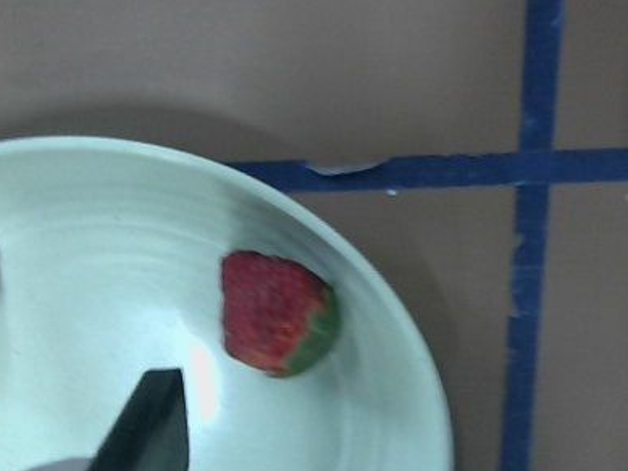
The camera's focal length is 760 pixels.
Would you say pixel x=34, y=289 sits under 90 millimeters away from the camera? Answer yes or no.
no

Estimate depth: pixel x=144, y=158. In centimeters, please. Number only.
19.0

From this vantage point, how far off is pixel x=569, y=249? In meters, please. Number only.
0.216

